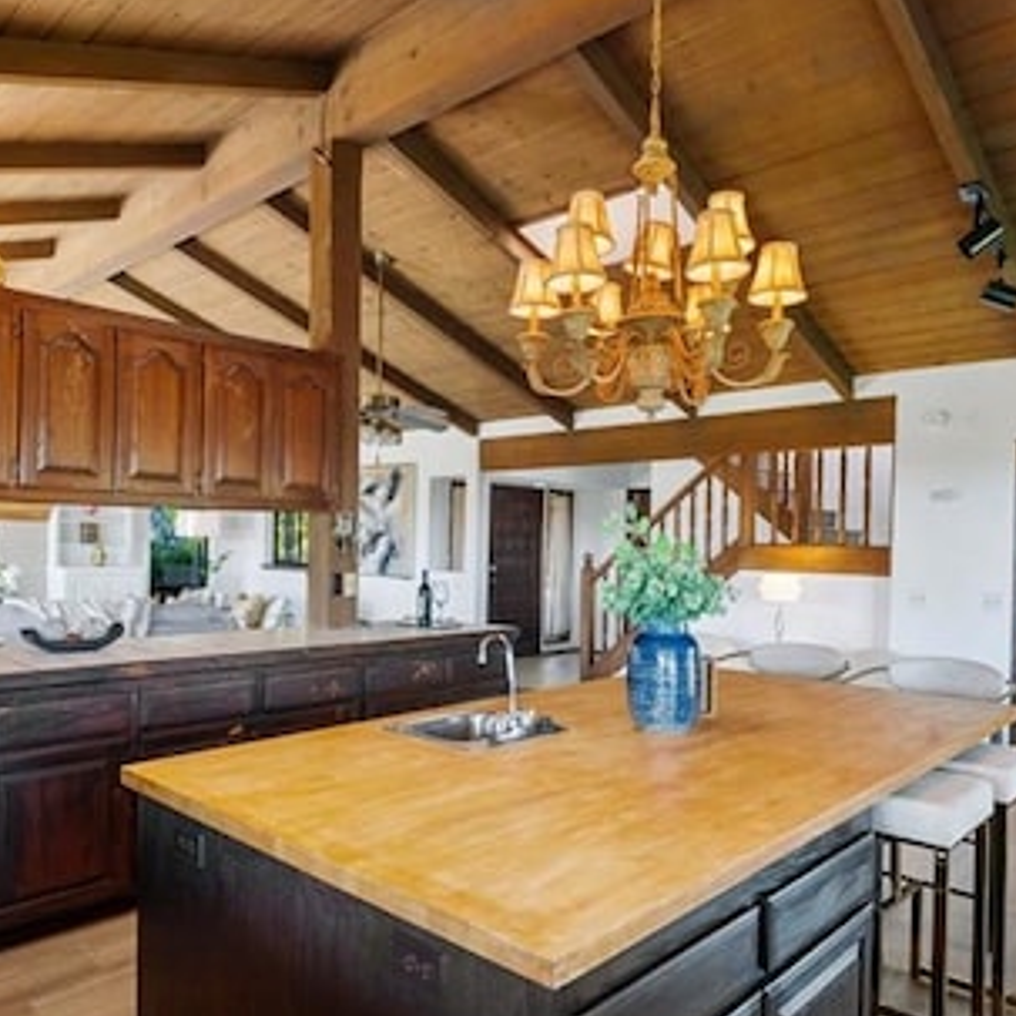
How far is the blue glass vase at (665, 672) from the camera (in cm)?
233.4
